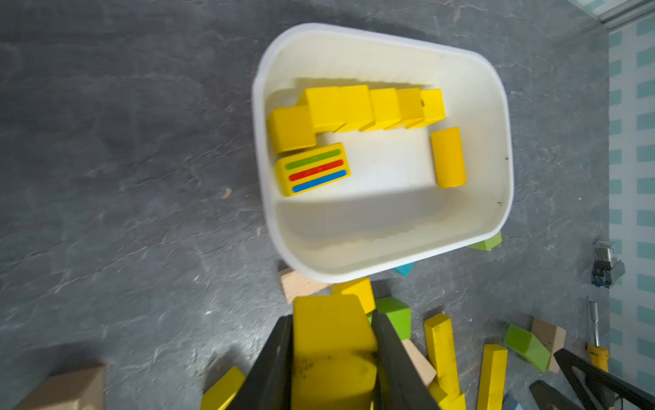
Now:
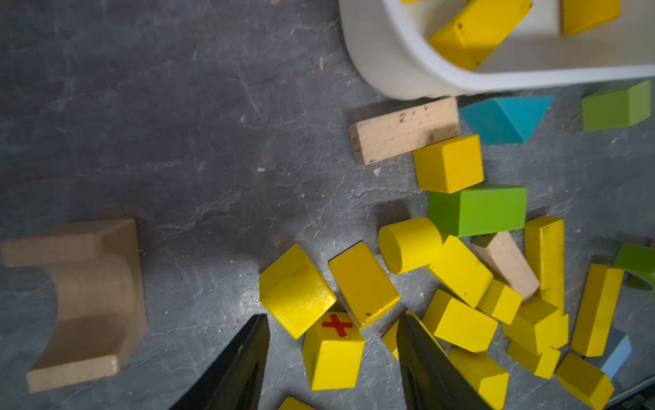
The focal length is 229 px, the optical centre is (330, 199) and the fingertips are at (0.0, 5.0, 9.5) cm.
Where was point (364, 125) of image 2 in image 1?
[287, 277]
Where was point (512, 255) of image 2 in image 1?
[412, 353]
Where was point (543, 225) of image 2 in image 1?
[434, 325]
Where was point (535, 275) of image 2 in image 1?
[432, 365]
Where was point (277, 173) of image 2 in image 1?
[221, 313]
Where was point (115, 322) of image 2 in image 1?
out of view
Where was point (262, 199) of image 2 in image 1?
[208, 334]
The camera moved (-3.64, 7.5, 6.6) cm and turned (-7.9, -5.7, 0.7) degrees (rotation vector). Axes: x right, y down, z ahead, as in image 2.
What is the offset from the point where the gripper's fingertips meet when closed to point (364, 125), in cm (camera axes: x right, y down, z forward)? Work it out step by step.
Same point in image 1: (287, 277)
Lens distortion: small, but non-square pixels can throw off triangulation
Depth by eye ≈ 13.6 cm
Right of the camera ≈ 2.1 cm
Down from the camera ≈ -4.1 cm
Offset = (right, down, depth) − fingertips = (2.1, -4.1, 13.6) − (0.0, 5.0, 9.5) = (2.1, -9.1, 4.1) cm
Between the fingers? no
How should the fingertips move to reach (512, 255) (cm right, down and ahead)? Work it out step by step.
Same point in image 1: (412, 353)
Lens distortion: small
With the camera's turn undone = (412, 353) rotated by (7.9, 5.7, -0.7) degrees = (433, 315)
Disparity in x = 433 − 512 = -79 px
Pixels from centre = 433 − 330 = 103 px
Depth = (focal length × move right − pixels from centre × move ahead) ÷ disparity = (229 × (-3.64) − 103 × 6.6) ÷ (-79) = (-833.56 − 679.8) ÷ (-79) = -1513.36 ÷ (-79) = 19.2 cm
Right of the camera ≈ 15.4 cm
Down from the camera ≈ 4.4 cm
Offset = (right, down, depth) − fingertips = (15.4, 4.4, 19.2) − (0.0, 5.0, 9.5) = (15.4, -0.6, 9.7) cm
Between the fingers? no
